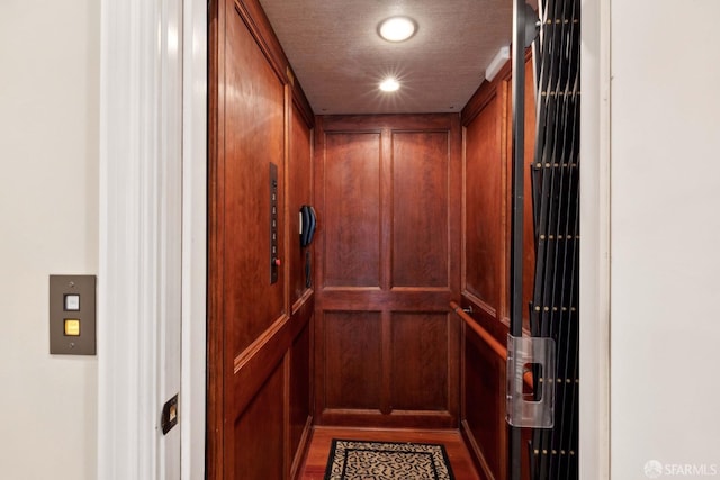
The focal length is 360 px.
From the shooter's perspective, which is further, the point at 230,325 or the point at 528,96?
the point at 528,96

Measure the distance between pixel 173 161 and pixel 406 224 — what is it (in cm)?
211

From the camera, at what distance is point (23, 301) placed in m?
0.67

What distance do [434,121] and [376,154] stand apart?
486 mm

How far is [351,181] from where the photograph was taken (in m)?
2.70

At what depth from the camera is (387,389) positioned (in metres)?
2.69

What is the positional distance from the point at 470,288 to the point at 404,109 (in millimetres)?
1334

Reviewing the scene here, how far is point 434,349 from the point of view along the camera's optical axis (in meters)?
2.68

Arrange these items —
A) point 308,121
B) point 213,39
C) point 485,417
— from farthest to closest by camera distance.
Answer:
1. point 308,121
2. point 485,417
3. point 213,39

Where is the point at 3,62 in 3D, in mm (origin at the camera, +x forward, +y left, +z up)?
(662, 650, 324)

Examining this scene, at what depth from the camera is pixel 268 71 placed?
1.54 m

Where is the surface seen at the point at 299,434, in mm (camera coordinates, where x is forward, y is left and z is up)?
(2225, 369, -1194)

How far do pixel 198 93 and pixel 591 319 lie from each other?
2.97 feet

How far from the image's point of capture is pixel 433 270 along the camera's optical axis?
2699 mm

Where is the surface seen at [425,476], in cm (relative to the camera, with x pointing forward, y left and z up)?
(215, -39, -140)

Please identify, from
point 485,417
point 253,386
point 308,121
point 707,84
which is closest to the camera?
point 707,84

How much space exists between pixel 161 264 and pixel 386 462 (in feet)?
7.10

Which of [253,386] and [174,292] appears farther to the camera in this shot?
[253,386]

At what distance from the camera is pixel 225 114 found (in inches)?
40.4

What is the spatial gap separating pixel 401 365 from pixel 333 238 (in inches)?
42.2

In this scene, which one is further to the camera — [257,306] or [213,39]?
[257,306]

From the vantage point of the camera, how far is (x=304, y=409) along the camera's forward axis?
2410 mm

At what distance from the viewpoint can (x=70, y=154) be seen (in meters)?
0.66
